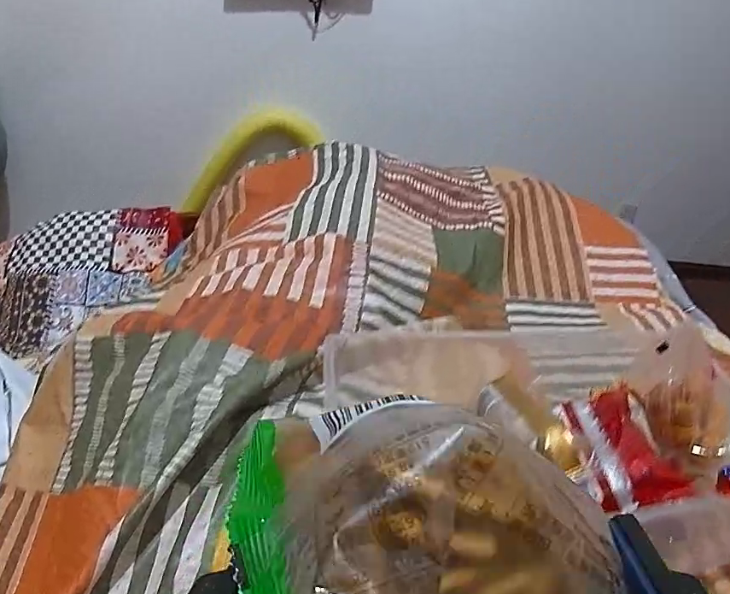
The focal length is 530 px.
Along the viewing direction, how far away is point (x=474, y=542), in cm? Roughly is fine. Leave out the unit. 7
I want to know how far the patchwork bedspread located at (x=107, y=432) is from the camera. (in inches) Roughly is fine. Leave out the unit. 13
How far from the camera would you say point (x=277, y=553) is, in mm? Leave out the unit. 70
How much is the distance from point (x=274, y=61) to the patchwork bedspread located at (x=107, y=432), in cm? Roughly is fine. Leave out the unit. 134
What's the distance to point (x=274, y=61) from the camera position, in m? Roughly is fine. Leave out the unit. 1.41
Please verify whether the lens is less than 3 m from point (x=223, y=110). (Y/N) Y
